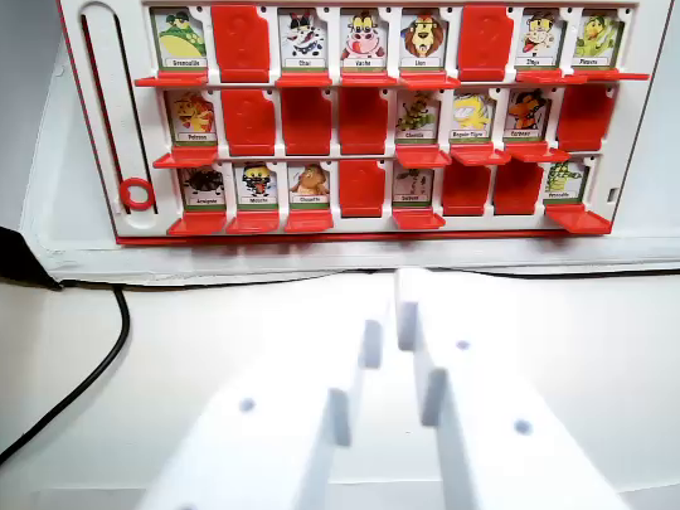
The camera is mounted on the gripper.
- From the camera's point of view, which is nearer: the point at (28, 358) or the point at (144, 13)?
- The point at (144, 13)
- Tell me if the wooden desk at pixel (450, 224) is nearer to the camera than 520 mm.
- Wooden desk not found
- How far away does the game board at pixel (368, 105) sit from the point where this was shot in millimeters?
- 240 mm
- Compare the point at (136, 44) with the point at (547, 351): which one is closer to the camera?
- The point at (136, 44)
